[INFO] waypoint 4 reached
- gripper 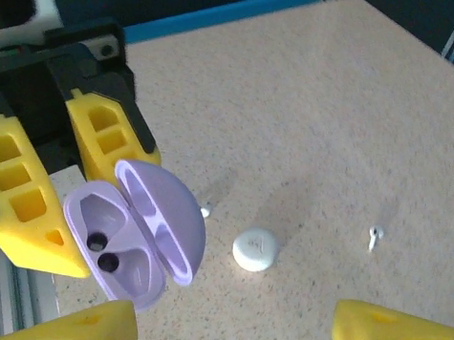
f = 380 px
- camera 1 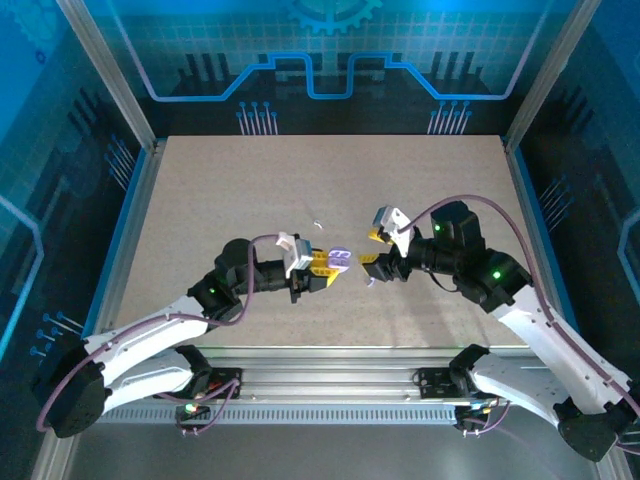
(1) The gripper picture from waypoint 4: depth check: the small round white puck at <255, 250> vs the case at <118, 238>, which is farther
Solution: the small round white puck
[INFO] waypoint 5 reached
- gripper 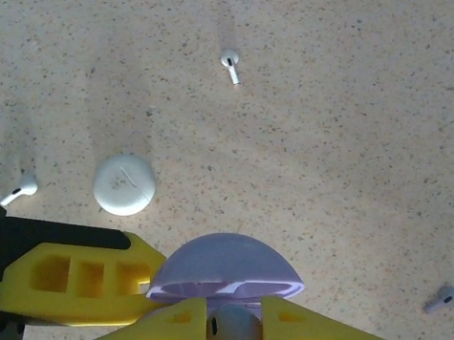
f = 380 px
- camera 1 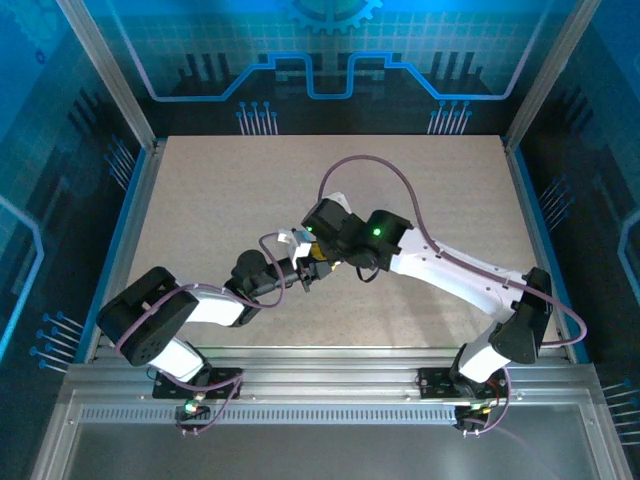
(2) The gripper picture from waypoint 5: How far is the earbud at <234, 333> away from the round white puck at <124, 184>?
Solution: 227 mm
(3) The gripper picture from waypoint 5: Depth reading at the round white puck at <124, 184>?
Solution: 294 mm
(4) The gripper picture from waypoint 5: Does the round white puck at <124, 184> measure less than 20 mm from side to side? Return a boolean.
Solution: false
